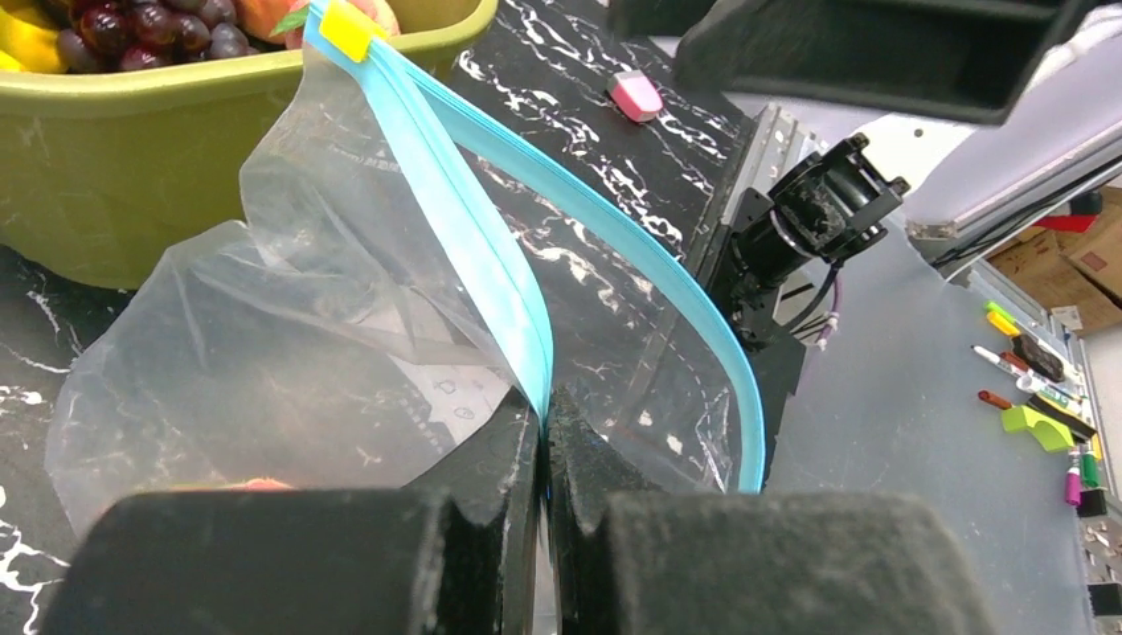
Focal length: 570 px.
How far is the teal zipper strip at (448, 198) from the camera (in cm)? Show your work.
Actual span ≈ 1.4 cm
Endpoints: (424, 213), (477, 181)
Span in pixels = √((477 − 424)² + (213 − 181)²) = 62 px
Depth = focal length × actual span ÷ span in pixels = 570 × 1.4 ÷ 62 = 12.9 cm
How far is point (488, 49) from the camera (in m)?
0.551
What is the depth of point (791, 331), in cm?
54.6
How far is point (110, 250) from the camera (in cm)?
27.7
